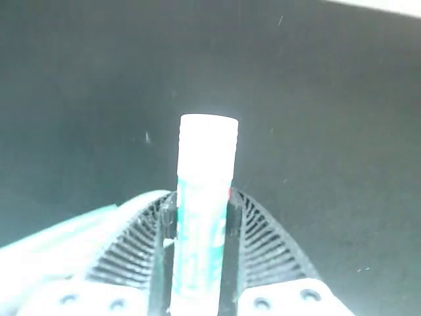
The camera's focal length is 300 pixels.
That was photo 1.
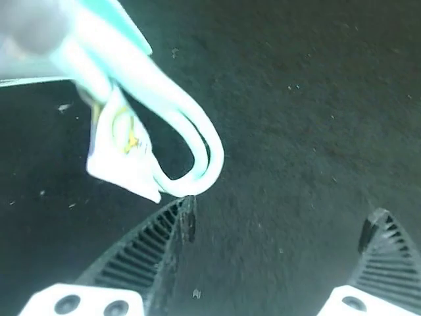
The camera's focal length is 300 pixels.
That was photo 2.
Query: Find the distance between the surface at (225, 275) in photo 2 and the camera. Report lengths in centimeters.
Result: 20.5 centimetres.
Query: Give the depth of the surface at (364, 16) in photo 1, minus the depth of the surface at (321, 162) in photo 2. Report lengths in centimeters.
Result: 8.7 centimetres.
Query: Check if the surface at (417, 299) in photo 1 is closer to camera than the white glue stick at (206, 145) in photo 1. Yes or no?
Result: No.
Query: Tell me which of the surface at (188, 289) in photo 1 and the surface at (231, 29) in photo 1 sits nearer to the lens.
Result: The surface at (188, 289) in photo 1.
